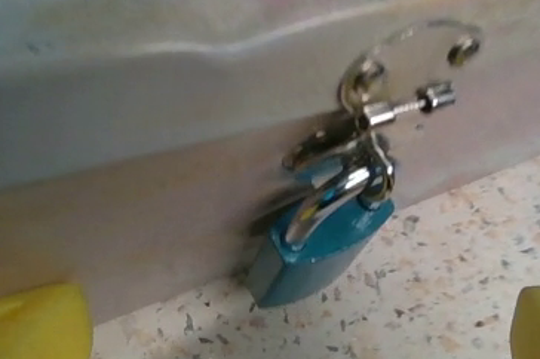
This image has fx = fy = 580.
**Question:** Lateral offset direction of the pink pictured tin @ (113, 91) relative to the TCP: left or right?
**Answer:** left

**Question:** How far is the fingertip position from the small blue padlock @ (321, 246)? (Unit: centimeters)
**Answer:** 1 cm

